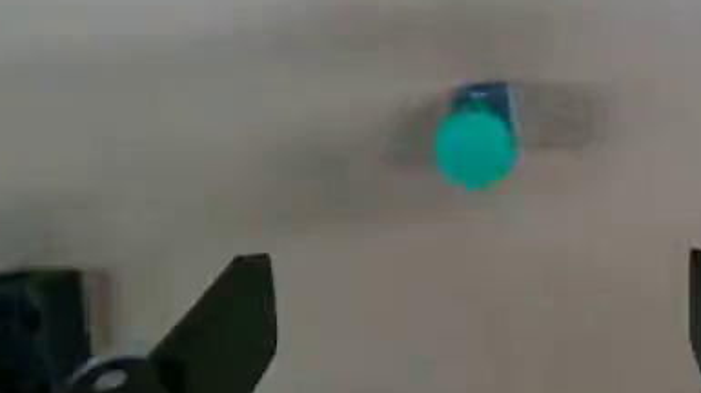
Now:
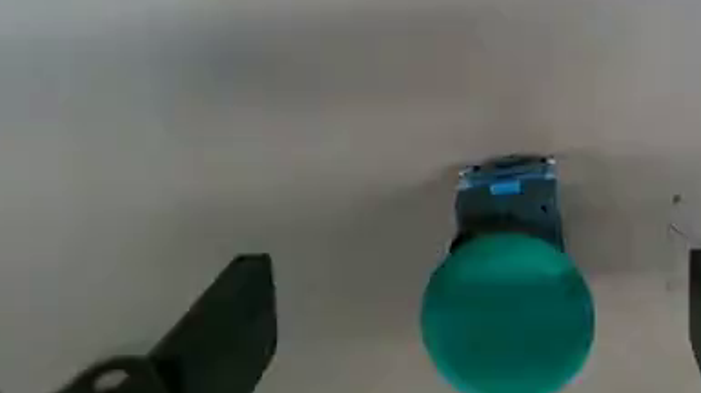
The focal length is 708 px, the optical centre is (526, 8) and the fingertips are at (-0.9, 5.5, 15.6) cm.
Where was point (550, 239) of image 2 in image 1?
[502, 118]
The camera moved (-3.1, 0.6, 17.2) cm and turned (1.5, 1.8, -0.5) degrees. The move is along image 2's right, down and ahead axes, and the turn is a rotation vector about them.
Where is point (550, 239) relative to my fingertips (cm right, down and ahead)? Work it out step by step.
Same point in image 1: (502, 118)
Lens distortion: small
Corrected for the turn = (502, 118) rotated by (-1.5, -1.8, 0.5) degrees = (478, 137)
Shift in y = 137 - 239 = -102 px
Pixels from centre = 137 - 8 = 129 px
Depth = (focal length · move down - pixels from centre · move ahead) / shift = (708 · 0.6 - 129 · 17.2) / (-102) = (424.8 - 2218.8) / (-102) = -1794 / (-102) = 17.6 cm
Right of the camera = (x - centre x) · depth / focal length = (550 - 526) · 17.6 / 708 = 0.6 cm
Down from the camera = (y - centre y) · depth / focal length = (239 - 8) · 17.6 / 708 = 5.7 cm
From the fingertips = (right, down, depth) - fingertips = (0.6, 5.7, 17.6) - (-0.9, 5.5, 15.6) = (1.5, 0.2, 2.0) cm
Is that point where the fingertips would close? no
